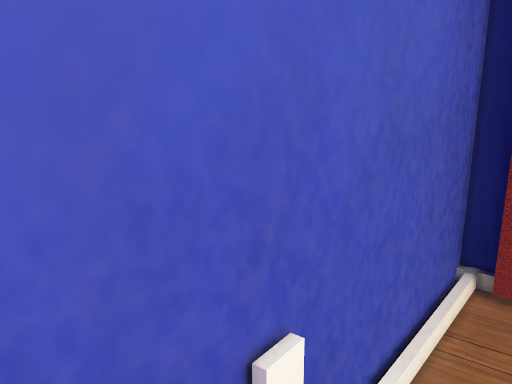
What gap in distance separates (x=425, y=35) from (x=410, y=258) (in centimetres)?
81.5

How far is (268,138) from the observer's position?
3.223 feet

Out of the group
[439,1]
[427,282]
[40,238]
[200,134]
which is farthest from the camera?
[427,282]

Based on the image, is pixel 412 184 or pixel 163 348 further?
pixel 412 184

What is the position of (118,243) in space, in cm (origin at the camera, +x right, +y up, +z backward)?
(-20.4, -7.6, -71.8)

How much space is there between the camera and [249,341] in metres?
1.04

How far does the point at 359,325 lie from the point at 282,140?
31.31 inches

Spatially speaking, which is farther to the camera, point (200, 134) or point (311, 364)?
point (311, 364)

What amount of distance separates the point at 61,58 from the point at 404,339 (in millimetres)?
1777

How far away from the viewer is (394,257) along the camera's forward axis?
171.0 cm

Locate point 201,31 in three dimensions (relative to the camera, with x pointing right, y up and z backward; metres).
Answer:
(-0.088, 0.260, -0.785)

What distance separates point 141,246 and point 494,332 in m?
1.87

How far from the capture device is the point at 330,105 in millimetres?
1167

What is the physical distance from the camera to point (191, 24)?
76.5 centimetres

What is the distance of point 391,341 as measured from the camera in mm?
1834

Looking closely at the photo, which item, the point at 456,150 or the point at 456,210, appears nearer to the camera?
the point at 456,150

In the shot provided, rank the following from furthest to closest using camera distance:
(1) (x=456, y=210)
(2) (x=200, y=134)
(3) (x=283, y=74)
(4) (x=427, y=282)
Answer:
(1) (x=456, y=210) > (4) (x=427, y=282) > (3) (x=283, y=74) > (2) (x=200, y=134)

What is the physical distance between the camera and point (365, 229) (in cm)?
146.0

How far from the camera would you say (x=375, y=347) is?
1.70 meters

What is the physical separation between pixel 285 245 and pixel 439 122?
3.562ft

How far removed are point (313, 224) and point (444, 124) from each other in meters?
1.03

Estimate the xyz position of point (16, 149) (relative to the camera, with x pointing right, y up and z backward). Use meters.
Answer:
(-0.284, 0.050, -0.574)

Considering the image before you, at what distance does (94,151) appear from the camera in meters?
0.66
